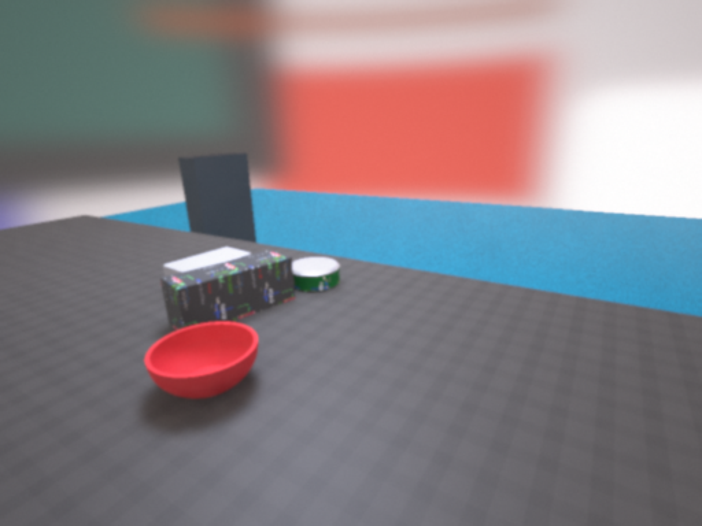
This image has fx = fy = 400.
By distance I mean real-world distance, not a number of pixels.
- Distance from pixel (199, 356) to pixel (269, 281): 16 cm
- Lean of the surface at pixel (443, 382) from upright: 90°
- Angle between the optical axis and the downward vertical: 72°
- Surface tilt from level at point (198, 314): 90°
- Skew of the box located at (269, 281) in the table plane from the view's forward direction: 47°
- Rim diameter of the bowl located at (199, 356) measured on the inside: 10 cm
